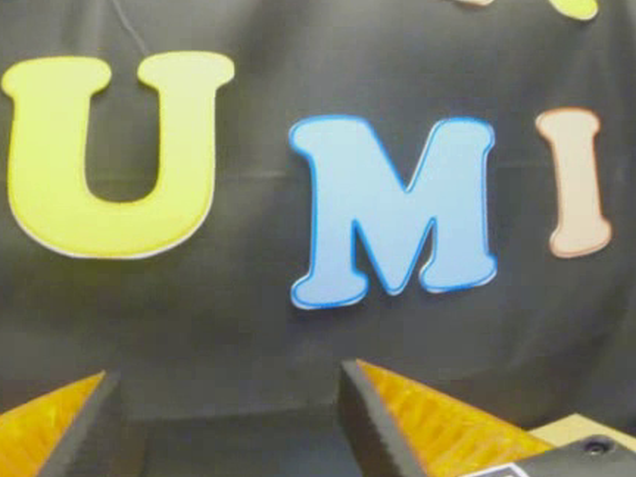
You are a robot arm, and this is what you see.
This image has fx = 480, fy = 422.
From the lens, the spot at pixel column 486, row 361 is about 764 millimetres away.
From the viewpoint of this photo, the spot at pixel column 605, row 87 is 851 millimetres away.
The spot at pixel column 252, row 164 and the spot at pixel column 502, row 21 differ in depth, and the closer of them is the spot at pixel column 252, row 164.
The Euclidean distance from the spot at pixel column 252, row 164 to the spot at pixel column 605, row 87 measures 801 millimetres.
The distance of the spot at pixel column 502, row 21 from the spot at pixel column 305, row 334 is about 735 millimetres.
